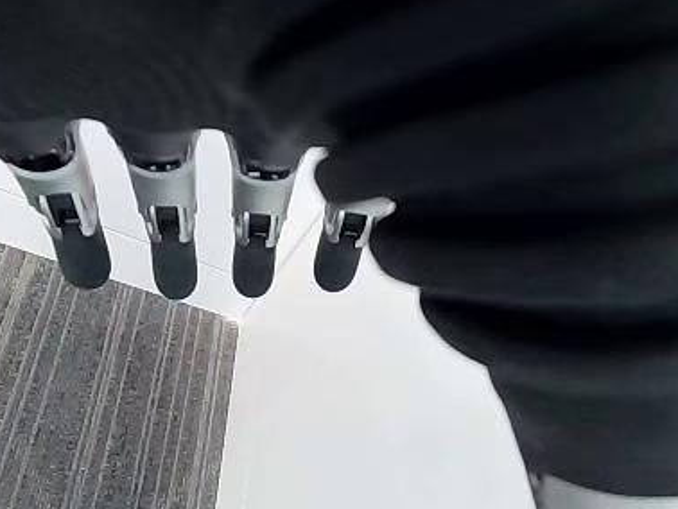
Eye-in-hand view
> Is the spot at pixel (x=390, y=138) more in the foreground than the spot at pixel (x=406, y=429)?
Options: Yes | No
Yes
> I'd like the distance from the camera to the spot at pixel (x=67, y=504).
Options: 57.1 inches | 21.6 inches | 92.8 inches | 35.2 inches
21.6 inches
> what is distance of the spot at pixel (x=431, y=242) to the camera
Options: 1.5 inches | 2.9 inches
2.9 inches
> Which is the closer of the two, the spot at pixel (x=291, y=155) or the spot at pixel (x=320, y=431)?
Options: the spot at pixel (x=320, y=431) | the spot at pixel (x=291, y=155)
the spot at pixel (x=291, y=155)
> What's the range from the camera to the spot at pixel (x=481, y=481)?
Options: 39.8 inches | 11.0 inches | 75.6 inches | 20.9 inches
11.0 inches
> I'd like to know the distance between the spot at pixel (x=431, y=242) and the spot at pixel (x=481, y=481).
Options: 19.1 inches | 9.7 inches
9.7 inches
